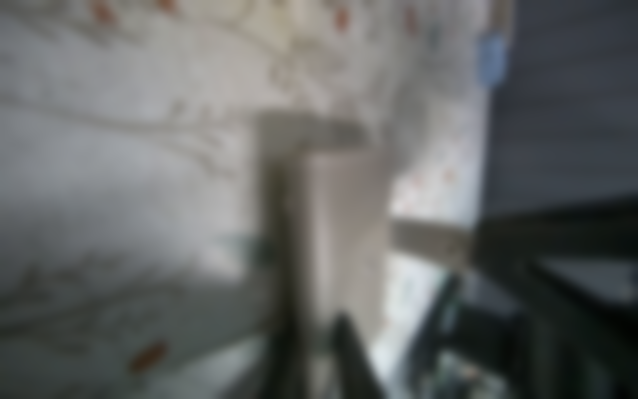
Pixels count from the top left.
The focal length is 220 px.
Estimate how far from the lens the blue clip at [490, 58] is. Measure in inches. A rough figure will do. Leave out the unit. 12
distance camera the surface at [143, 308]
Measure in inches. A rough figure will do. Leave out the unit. 2
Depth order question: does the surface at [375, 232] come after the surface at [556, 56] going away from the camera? No
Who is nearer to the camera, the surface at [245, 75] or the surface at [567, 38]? surface at [245, 75]
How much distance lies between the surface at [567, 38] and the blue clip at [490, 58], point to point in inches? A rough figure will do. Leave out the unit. 8
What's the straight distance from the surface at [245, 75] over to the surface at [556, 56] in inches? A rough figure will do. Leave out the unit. 22
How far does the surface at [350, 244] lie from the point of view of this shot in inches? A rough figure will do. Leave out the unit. 3
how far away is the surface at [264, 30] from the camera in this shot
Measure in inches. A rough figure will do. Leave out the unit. 3
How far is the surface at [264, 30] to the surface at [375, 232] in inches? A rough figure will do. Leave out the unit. 3
